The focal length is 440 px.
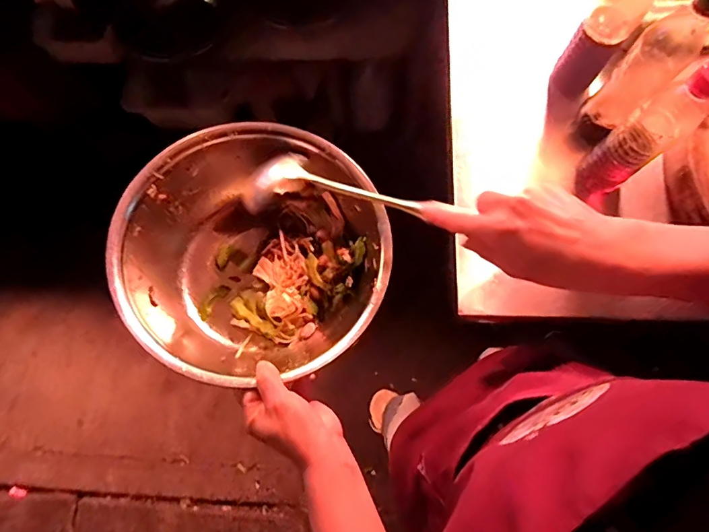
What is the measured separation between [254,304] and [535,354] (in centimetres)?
46.4

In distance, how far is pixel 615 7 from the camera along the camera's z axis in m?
0.58

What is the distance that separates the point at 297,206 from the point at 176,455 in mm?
1105

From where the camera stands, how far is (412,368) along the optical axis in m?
1.39

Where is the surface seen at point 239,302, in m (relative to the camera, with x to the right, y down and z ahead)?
(-0.138, 0.043, 0.526)

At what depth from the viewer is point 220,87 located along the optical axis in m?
1.19

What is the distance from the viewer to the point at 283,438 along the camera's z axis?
390 mm

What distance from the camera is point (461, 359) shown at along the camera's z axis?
1.36 metres

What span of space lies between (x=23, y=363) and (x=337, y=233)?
131.0 centimetres

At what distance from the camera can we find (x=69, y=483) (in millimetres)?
1311

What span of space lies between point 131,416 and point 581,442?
4.641ft

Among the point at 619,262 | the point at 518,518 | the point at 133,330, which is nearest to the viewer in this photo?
the point at 518,518

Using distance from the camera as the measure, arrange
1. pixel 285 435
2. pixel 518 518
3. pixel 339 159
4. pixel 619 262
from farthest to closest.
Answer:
pixel 339 159 > pixel 285 435 > pixel 619 262 > pixel 518 518

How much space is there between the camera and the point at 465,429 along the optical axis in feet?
1.84

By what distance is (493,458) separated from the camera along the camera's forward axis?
296 millimetres

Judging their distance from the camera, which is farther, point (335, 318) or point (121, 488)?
point (121, 488)

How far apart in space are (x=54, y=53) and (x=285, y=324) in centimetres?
91.4

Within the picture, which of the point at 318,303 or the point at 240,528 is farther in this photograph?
the point at 240,528

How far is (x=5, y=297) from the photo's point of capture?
4.932 ft

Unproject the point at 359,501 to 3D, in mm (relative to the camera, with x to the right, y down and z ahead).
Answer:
(4, 207, 386)

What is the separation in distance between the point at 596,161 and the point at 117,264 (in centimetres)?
60.6

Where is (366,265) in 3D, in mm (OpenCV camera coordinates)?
(14, 0, 519)

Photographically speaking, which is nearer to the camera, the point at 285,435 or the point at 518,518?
the point at 518,518
